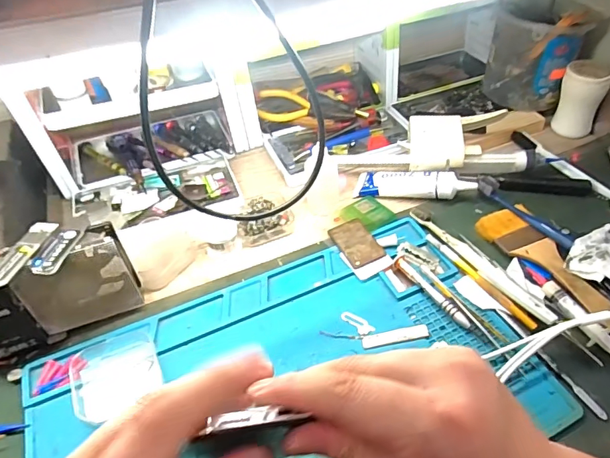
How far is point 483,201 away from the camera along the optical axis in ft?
1.641

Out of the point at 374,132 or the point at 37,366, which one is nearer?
the point at 37,366

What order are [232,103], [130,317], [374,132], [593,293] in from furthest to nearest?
[374,132] > [232,103] > [130,317] > [593,293]

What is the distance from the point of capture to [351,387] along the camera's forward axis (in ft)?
0.574

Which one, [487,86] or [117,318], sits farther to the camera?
[487,86]

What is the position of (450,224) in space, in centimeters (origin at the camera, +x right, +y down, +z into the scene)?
(15.8, -0.5, 47.4)

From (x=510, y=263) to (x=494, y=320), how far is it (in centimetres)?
6.2

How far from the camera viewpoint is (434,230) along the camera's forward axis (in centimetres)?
46.3

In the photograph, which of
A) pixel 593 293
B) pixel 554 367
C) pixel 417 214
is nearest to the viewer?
pixel 554 367

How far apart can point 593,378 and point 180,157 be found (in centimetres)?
49.6

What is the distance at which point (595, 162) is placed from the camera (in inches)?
21.19

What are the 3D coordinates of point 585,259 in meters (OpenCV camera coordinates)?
(0.262, 0.029, 0.396)

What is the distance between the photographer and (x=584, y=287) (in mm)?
386

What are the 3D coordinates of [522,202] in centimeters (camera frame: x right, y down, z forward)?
(24.2, -2.9, 48.2)

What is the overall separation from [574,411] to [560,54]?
1.392 feet

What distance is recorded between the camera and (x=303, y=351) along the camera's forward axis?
0.388 metres

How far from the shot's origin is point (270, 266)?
0.467m

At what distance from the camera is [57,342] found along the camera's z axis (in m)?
0.419

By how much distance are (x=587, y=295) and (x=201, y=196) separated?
0.415m

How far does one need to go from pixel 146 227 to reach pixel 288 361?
0.210 metres

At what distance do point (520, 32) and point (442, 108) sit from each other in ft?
0.428

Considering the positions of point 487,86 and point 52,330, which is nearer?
point 52,330

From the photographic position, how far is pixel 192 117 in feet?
2.172
